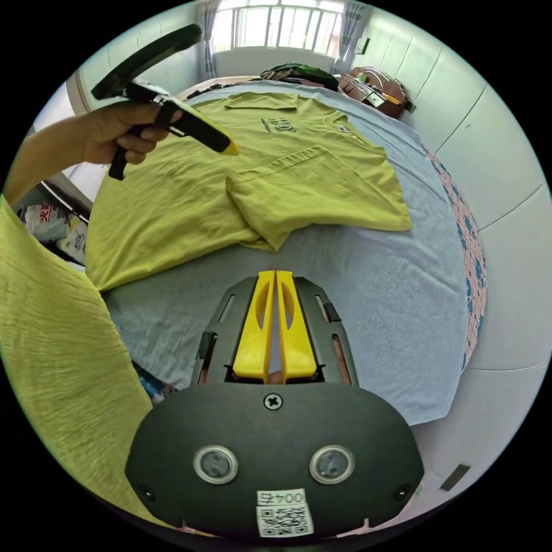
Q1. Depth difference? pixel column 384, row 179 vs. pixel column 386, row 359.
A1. It's 9.2 cm farther away.

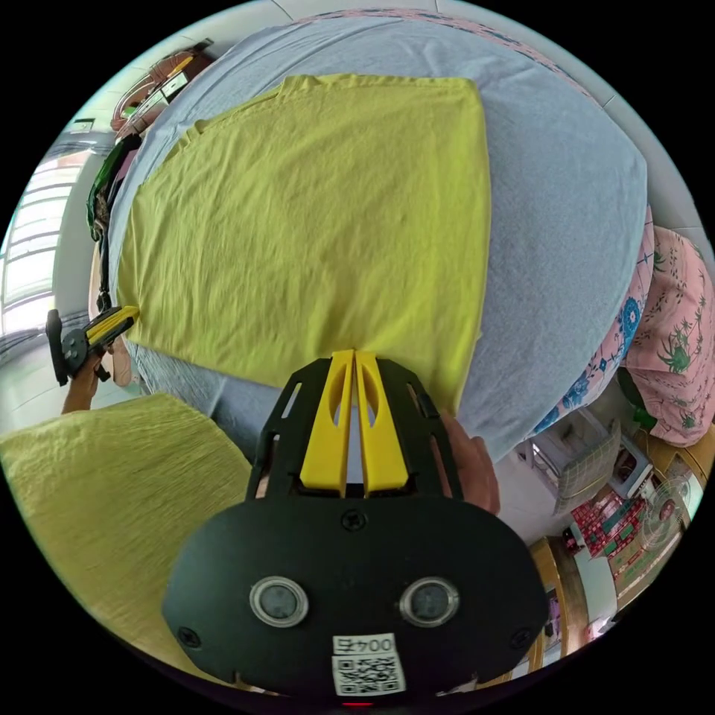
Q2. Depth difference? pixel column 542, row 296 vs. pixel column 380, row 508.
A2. It's 8.0 cm farther away.

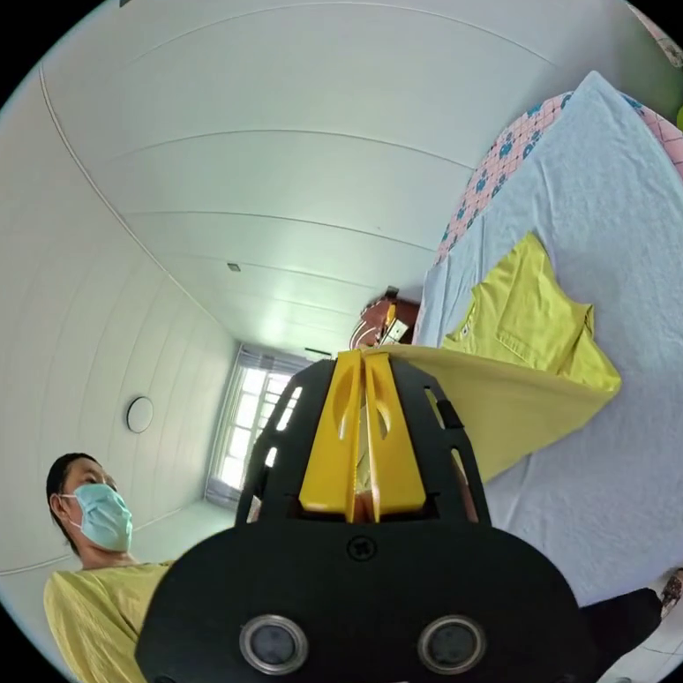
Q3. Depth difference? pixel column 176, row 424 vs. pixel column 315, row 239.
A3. It's 143.7 cm farther away.

